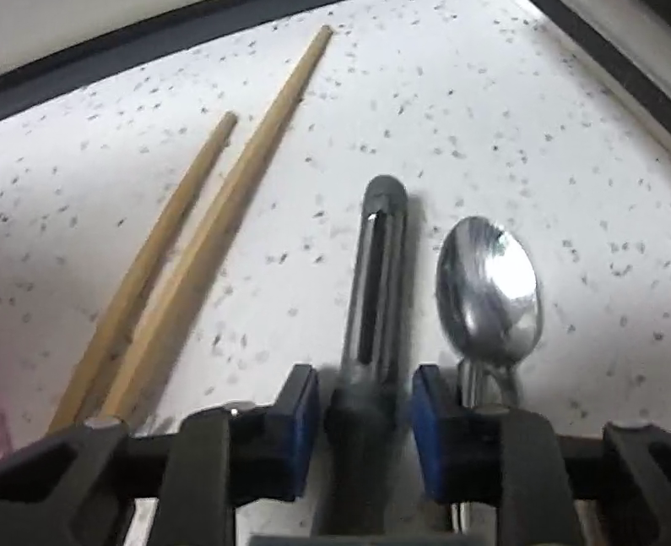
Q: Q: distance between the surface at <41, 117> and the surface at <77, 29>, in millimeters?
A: 40 mm
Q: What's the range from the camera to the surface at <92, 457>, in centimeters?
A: 8.2 cm
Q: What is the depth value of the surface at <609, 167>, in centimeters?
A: 21.5 cm
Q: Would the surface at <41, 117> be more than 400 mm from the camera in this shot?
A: No
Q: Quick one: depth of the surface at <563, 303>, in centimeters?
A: 18.7 cm
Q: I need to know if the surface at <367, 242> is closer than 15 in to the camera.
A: Yes
